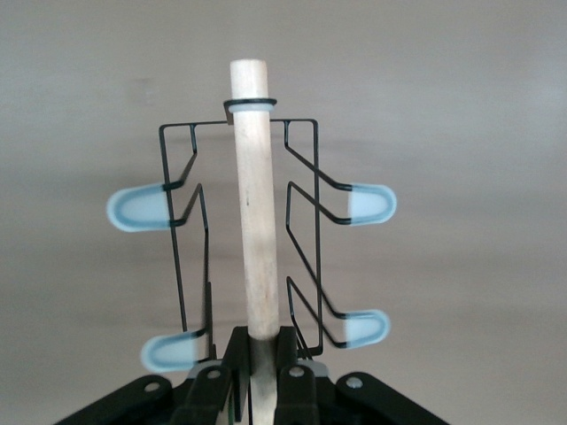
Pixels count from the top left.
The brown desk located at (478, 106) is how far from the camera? It's 40.5 centimetres away.
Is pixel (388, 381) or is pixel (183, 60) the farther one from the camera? My answer is pixel (388, 381).
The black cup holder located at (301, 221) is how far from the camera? Roughly 42.2 centimetres from the viewpoint.
